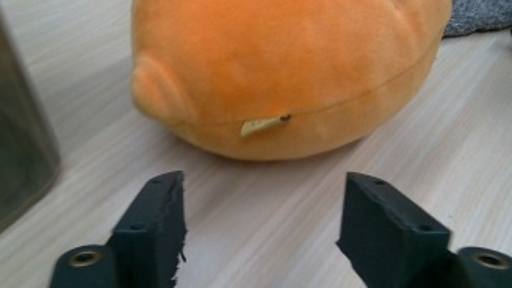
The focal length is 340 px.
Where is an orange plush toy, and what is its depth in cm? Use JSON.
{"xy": [287, 64], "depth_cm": 12.6}
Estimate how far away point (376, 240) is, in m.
0.082
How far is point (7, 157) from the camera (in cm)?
14.6
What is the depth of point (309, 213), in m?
0.167
